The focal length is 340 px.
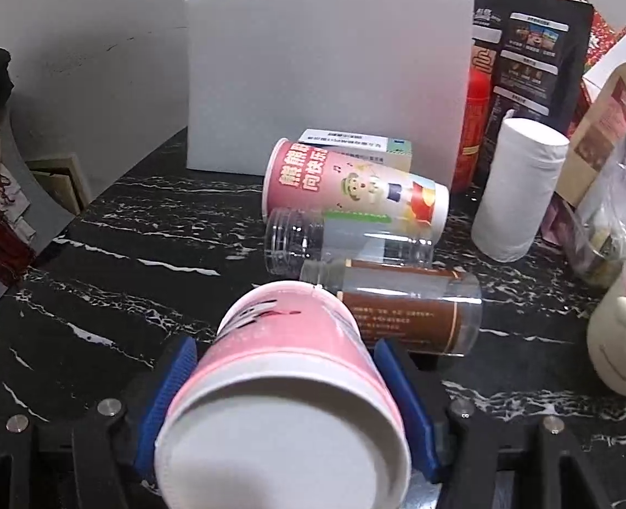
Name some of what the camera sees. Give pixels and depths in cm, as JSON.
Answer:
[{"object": "pink paper cup", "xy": [287, 425], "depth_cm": 7.0}]

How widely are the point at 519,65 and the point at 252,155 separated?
0.366 meters

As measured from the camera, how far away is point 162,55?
555 mm

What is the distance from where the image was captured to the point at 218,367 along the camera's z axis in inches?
2.93

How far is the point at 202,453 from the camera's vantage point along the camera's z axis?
0.066 m

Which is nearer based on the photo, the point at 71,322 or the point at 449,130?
the point at 71,322

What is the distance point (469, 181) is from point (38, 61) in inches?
42.00

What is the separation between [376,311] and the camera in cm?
20.0

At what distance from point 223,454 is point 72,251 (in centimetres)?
36.3

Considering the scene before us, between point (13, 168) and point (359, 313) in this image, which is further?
point (13, 168)

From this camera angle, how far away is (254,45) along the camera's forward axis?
0.344m

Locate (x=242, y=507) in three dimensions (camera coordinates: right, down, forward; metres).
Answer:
(-0.016, 0.062, 0.064)

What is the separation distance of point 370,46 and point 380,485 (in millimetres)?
367

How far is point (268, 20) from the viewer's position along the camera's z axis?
0.321 meters

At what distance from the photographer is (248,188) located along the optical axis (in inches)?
16.27

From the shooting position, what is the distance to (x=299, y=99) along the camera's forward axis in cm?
36.7

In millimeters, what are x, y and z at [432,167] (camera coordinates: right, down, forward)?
(138, -99, 361)

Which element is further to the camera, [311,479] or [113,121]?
[113,121]
